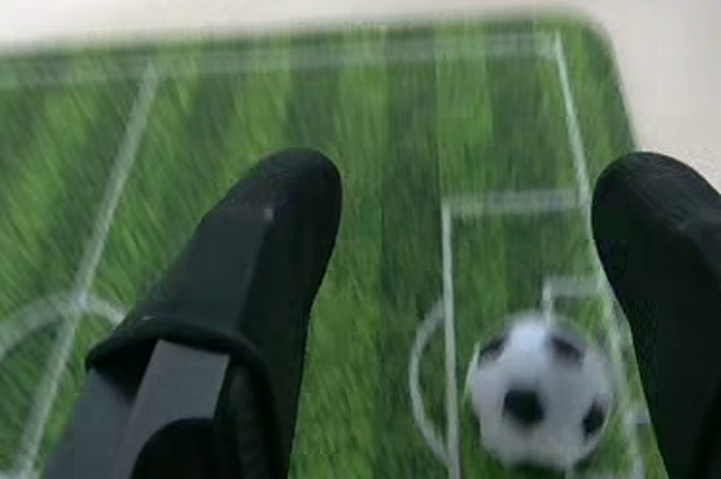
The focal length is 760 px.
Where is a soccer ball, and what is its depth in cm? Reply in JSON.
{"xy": [537, 378], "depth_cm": 12.0}
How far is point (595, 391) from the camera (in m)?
0.121
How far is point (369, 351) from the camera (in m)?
0.145
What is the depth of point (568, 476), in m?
0.125
